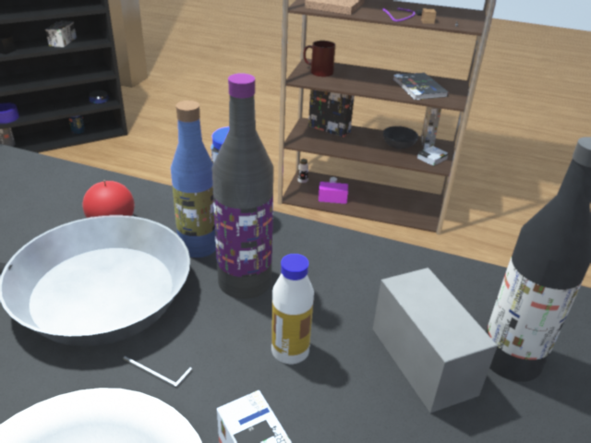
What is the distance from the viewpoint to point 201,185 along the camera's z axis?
2.546 ft

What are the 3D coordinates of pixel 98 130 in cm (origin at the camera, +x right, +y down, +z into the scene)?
(-94.8, -43.8, 272.9)

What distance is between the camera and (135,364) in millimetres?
677

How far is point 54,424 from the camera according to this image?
1.953ft

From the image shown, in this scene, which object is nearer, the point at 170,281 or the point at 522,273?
the point at 522,273

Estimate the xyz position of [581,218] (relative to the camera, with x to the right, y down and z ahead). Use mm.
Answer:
(284, -3, 564)

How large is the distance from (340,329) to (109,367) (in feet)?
0.947

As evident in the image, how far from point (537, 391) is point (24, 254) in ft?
2.244

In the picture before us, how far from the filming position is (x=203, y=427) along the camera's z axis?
24.19 inches

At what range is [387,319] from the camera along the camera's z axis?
2.283ft

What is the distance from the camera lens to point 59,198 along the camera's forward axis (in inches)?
37.64

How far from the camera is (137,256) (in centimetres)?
83.7

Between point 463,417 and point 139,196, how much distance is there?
62.4 centimetres

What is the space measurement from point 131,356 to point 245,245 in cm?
19.4

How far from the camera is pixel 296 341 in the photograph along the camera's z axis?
66.7 cm

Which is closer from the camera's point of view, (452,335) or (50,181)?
(452,335)

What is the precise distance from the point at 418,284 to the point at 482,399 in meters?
0.149

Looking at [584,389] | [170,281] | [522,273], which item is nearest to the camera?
[522,273]

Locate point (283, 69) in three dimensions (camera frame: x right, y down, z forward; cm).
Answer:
(-4.0, -52.9, 197.4)

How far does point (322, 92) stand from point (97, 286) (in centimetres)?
157.5

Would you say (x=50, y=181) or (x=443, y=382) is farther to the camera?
(x=50, y=181)

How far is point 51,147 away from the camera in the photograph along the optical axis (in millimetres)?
2580

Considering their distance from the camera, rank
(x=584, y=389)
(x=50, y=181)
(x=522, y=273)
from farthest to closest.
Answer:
1. (x=50, y=181)
2. (x=584, y=389)
3. (x=522, y=273)
